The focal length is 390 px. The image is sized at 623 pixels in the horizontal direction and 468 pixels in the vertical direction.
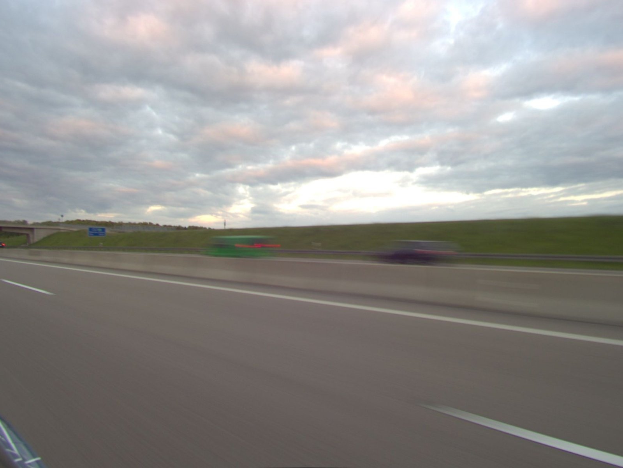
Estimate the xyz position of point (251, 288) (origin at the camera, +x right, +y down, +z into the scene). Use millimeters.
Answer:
(-1837, 1606, 11947)

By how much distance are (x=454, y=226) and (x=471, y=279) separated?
89.0 ft

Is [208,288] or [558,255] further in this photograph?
[558,255]

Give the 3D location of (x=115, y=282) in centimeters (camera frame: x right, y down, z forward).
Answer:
(-734, 176, 1448)

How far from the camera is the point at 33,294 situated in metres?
11.1

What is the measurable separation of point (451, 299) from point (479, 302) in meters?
0.55

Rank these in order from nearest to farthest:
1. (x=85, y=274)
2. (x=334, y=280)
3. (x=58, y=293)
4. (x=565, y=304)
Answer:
(x=565, y=304) → (x=334, y=280) → (x=58, y=293) → (x=85, y=274)

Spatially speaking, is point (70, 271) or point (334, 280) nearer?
point (334, 280)

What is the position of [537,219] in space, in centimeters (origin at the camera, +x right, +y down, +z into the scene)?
(1742, -106, 2999)

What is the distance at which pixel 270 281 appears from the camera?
12.0 metres

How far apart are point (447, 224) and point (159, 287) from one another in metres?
28.0

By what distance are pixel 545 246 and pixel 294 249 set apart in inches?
692

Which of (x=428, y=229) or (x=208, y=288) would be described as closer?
(x=208, y=288)

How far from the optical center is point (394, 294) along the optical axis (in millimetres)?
9103

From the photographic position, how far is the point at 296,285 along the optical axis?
11226mm

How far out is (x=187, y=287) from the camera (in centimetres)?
1235

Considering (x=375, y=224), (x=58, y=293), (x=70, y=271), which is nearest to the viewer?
(x=58, y=293)

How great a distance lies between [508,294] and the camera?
24.8ft

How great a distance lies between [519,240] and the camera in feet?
93.8

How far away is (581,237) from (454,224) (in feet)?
31.8

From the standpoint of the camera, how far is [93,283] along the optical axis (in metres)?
14.2

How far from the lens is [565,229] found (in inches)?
1084

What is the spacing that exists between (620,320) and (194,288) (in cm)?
1037
